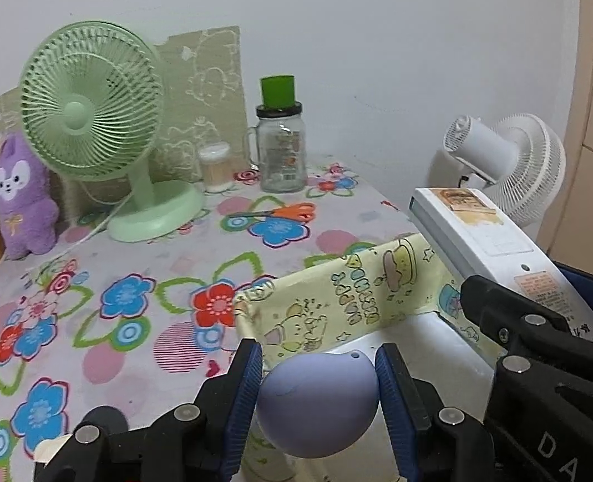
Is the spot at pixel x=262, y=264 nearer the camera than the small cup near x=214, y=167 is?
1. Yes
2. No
1
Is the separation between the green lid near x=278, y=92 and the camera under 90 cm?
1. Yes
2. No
1
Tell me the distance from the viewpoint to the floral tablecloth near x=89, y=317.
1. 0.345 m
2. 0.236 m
1
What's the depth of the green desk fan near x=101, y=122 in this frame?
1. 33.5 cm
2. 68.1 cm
1
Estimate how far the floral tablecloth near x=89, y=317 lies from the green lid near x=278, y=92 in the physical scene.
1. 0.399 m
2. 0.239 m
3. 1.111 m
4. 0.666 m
1
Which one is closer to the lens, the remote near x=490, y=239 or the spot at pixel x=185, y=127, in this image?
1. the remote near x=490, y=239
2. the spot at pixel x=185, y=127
1
